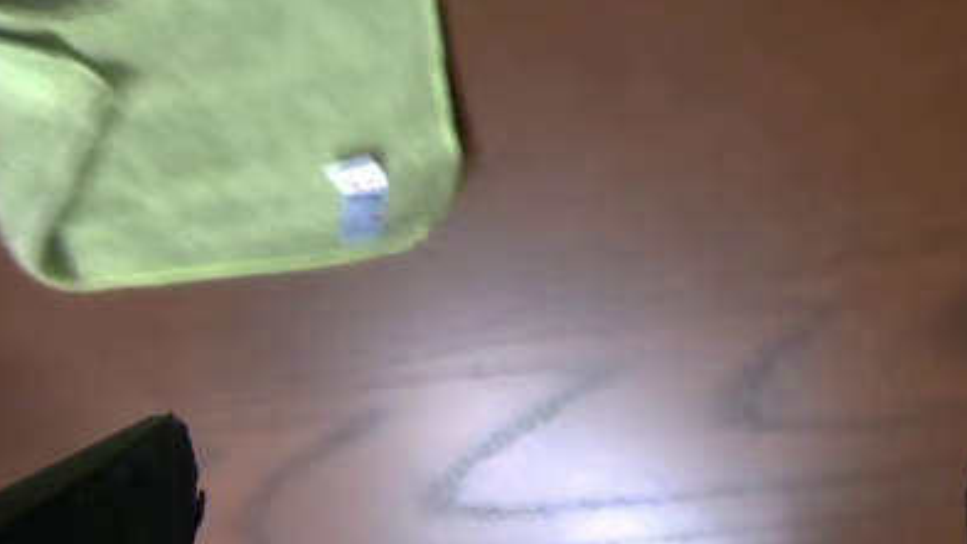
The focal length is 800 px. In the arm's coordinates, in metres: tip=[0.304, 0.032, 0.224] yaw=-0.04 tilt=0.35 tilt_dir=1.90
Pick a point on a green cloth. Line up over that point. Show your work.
Green cloth: pixel (156, 45)
Where the gripper would land: (657, 225)
Error right in the image ≈ -0.212 m
Error up in the image ≈ 0.074 m
Image right, in the arm's axes = (cos(yaw), sin(yaw)) = (cos(-0.04), sin(-0.04)) = (0.999, -0.040)
Image up, in the arm's axes = (-sin(yaw), cos(yaw)) = (0.040, 0.999)
Move = error right * image right + error up * image up = -0.212 * (0.999, -0.040) + 0.074 * (0.040, 0.999) = (-0.209, 0.082) m
Target = tip + move = (0.304, 0.032) + (-0.209, 0.082) = (0.095, 0.114) m
Distance to move = sqrt((-0.209)^2 + 0.082^2) = 0.225 m
Lined up to begin with (within 0.02 m)? 0.225 >= 0.02, so no
